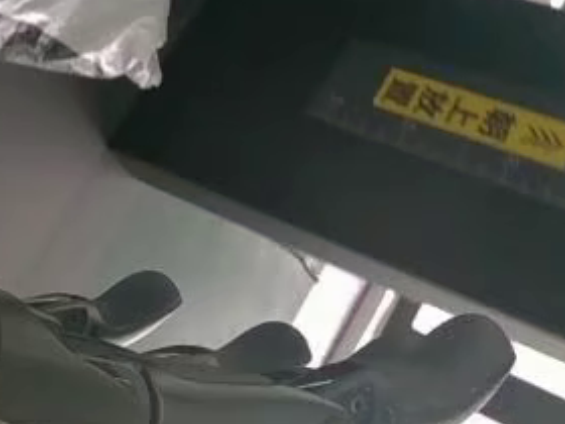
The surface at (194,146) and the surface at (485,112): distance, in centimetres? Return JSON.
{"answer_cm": 14.4}
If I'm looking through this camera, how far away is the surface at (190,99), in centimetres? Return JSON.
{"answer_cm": 45.1}
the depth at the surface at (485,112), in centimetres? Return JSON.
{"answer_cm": 40.5}
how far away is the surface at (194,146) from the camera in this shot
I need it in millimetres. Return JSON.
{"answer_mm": 440}
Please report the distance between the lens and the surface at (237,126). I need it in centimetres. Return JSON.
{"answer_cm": 43.6}
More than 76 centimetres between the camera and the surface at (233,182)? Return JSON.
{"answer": false}
